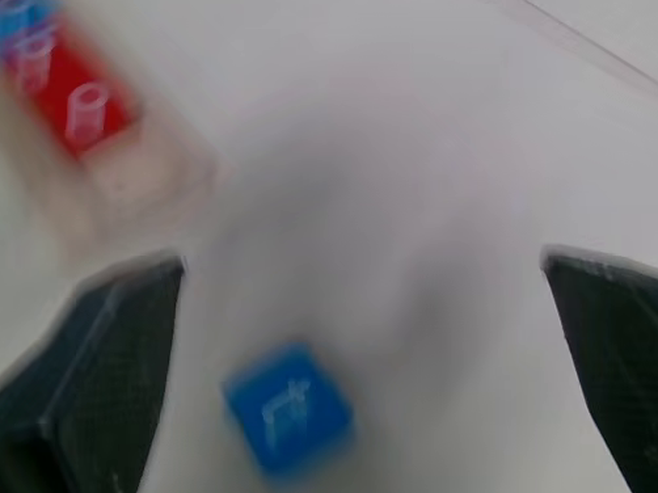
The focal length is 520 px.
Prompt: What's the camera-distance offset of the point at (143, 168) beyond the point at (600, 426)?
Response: 11.3 cm

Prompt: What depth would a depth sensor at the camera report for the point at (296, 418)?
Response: 15.2 cm

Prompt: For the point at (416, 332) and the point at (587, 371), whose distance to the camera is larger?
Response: The point at (416, 332)

